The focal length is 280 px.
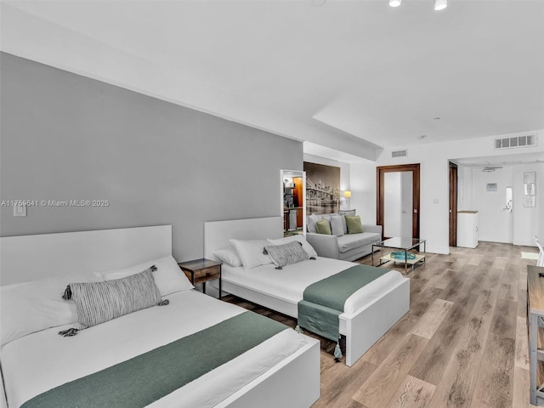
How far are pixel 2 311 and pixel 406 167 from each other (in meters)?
7.36

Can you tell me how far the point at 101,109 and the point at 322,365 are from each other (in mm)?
3027

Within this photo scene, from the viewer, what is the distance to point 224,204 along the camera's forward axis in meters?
3.84

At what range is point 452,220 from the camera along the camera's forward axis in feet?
23.7

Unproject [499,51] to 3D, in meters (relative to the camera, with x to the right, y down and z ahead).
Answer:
(2.01, -1.35, 2.50)

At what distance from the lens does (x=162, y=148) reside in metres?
3.13

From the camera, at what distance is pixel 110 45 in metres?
2.49

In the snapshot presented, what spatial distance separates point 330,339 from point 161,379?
1.57 m

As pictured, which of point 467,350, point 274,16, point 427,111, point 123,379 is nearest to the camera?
point 123,379

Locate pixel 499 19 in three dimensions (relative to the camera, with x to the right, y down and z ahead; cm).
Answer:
(164, -134, 204)

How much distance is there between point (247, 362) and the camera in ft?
5.10

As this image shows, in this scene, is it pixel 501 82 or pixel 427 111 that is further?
pixel 427 111

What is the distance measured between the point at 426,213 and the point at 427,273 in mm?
2217

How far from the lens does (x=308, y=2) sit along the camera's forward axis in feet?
6.12

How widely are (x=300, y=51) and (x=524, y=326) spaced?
359 cm

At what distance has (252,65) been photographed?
9.11ft

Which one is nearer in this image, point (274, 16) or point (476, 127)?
point (274, 16)

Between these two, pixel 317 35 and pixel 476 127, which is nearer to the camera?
pixel 317 35

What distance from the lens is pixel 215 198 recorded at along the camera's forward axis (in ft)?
12.2

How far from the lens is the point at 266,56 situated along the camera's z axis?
8.55 ft

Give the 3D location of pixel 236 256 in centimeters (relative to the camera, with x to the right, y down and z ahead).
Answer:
(-44, 65, 348)

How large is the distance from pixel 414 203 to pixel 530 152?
2.31 m

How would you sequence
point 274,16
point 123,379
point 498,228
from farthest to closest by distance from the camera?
point 498,228 → point 274,16 → point 123,379
